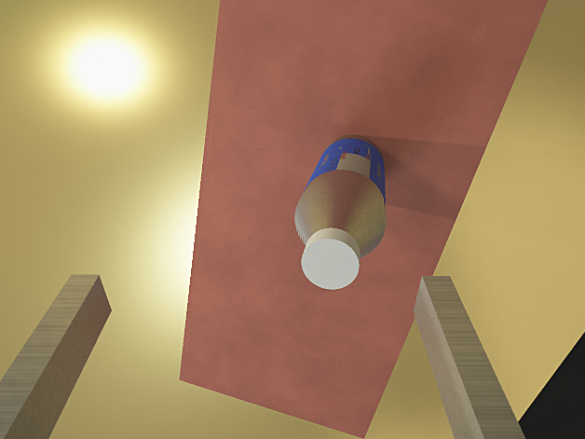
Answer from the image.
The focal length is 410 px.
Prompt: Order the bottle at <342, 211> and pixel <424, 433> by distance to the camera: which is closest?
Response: The bottle at <342, 211>, by the look of it.

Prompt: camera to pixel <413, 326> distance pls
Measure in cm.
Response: Roughly 43.1 cm from the viewpoint.

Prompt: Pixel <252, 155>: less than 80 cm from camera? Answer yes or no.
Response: Yes.

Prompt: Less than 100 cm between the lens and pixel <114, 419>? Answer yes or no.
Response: Yes.

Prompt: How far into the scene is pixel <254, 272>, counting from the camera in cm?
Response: I'd estimate 44.2 cm.

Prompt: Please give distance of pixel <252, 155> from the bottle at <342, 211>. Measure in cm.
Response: Approximately 18.1 cm.

